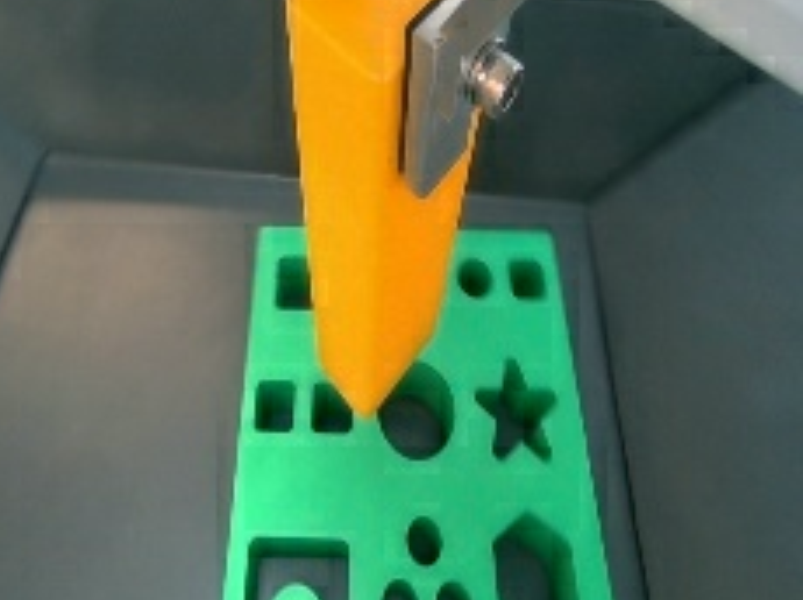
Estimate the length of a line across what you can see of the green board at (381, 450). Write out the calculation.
Physical span ≈ 22.5 cm
Opposite edges: (239, 450), (584, 450)
Span in pixels = 584 - 239 = 345 px
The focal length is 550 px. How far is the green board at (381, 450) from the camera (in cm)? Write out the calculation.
Depth = focal length × physical span / span in pixels = 550 × 22.5 / 345 = 35.9 cm
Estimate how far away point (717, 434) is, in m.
0.349
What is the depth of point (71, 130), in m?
0.507
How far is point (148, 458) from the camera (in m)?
0.402
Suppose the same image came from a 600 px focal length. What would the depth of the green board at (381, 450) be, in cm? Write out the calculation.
Depth = focal length × physical span / span in pixels = 600 × 22.5 / 345 = 39.1 cm
